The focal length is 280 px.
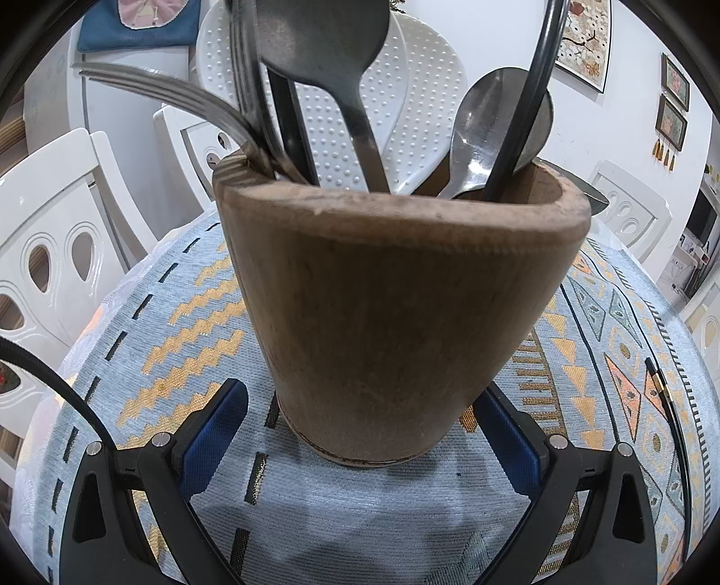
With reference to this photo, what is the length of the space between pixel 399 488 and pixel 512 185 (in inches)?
5.15

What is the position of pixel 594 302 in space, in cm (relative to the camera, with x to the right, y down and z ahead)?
(26.1, 0.1, 22.0)

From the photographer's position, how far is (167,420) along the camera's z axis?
0.357 feet

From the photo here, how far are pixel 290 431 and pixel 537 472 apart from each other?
107 millimetres

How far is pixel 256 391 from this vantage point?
0.433ft

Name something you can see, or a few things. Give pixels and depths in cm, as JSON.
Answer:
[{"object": "patterned runner", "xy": [179, 306], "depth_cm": 16.3}]

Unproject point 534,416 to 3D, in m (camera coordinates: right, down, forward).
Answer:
(0.109, 0.070, 0.132)

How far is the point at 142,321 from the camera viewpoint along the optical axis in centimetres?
14.8

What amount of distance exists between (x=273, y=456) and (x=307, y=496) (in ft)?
0.081

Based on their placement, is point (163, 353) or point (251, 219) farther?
point (163, 353)

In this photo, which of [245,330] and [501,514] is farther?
[245,330]

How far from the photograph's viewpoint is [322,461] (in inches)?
4.38

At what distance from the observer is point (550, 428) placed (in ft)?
0.412

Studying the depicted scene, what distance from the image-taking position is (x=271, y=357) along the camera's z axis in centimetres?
7.0

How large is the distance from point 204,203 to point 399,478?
40.6 cm

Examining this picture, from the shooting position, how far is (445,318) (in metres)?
0.041

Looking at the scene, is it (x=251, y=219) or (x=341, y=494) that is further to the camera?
(x=341, y=494)

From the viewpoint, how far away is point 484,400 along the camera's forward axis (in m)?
0.098
